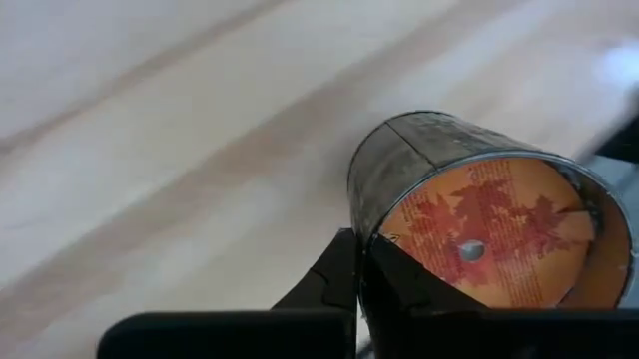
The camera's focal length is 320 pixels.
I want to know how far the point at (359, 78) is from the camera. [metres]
About 0.175 m
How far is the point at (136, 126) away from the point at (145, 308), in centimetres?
About 9.3 cm
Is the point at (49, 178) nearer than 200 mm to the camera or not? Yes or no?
Yes
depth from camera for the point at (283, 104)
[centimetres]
About 16.1 cm
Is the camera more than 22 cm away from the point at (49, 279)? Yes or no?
No
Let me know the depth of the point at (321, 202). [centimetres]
About 18.9 cm
